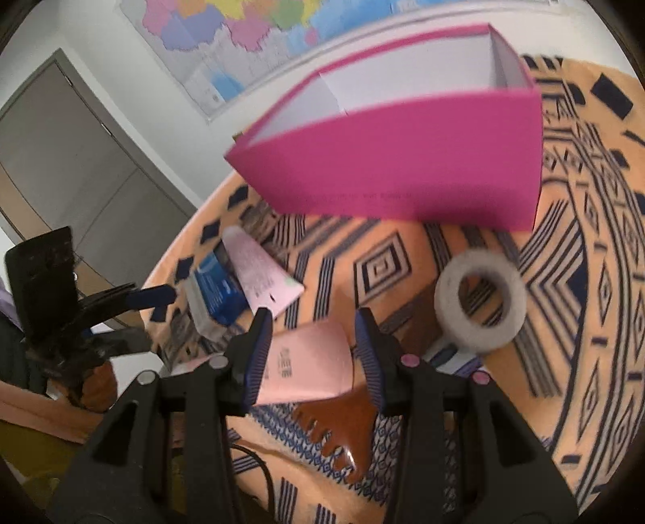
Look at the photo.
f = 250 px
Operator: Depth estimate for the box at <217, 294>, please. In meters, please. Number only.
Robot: 0.235
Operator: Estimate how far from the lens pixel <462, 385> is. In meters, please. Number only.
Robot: 0.066
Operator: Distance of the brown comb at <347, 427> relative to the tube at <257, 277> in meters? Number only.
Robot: 0.154
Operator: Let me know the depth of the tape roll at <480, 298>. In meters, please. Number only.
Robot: 0.127
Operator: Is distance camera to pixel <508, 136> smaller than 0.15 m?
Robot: yes
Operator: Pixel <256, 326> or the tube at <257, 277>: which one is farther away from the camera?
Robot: tube at <257, 277>
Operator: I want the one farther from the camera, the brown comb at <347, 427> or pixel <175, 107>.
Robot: pixel <175, 107>
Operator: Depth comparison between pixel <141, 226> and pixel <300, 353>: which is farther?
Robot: pixel <141, 226>
